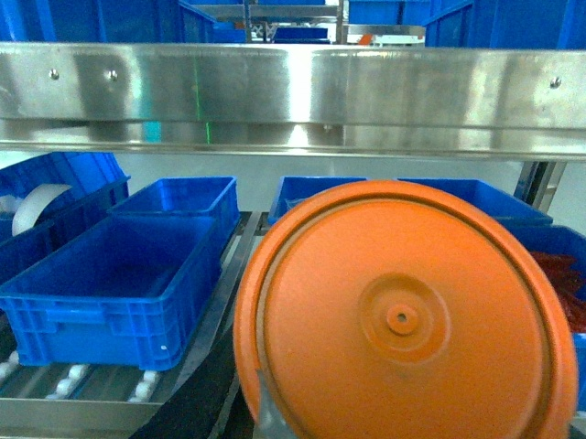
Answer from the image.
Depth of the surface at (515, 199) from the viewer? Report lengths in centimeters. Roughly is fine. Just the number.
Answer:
113
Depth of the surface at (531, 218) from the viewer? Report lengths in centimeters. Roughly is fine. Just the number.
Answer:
101
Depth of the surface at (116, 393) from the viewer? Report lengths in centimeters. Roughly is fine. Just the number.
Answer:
67
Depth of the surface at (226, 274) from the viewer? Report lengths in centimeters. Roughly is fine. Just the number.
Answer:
101
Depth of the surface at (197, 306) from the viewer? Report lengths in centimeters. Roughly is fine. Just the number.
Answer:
83
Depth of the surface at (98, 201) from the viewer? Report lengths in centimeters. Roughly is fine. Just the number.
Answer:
125
